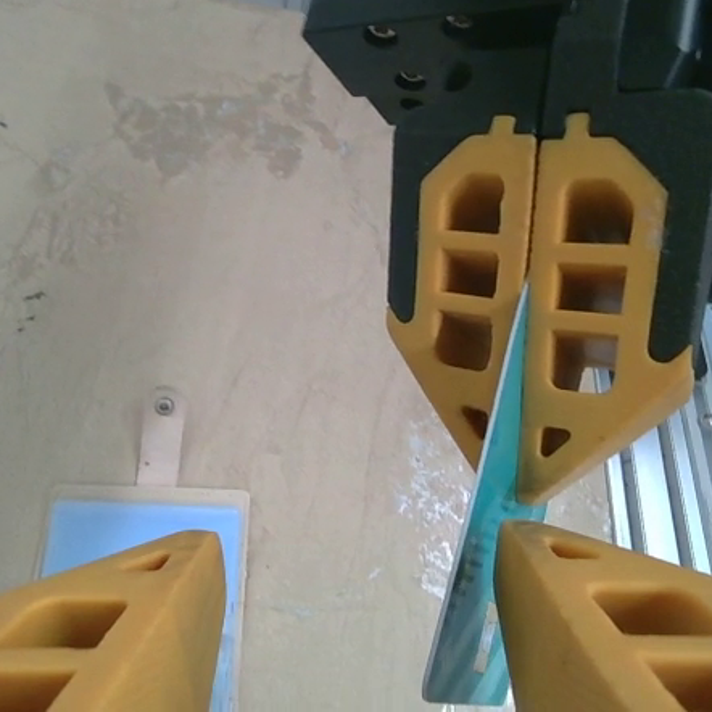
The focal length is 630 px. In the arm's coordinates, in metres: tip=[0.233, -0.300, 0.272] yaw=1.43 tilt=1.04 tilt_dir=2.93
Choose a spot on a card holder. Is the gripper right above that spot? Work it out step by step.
Card holder: at (113, 519)
Where the gripper would land: (283, 676)
Offset right in the image: about -0.096 m
Offset up in the image: about 0.071 m
Image right, in the arm's axes = (cos(yaw), sin(yaw)) = (cos(1.43), sin(1.43)) = (0.140, 0.990)
Image up, in the arm's axes = (-sin(yaw), cos(yaw)) = (-0.990, 0.140)
Move = offset right * image right + offset up * image up = -0.096 * (0.140, 0.990) + 0.071 * (-0.990, 0.140) = (-0.084, -0.085) m
New position = tip + move = (0.233, -0.300) + (-0.084, -0.085) = (0.149, -0.385) m
Length of the move = sqrt((-0.084)^2 + (-0.085)^2) = 0.120 m
Lined up (within 0.02 m)? 0.120 >= 0.02, so no
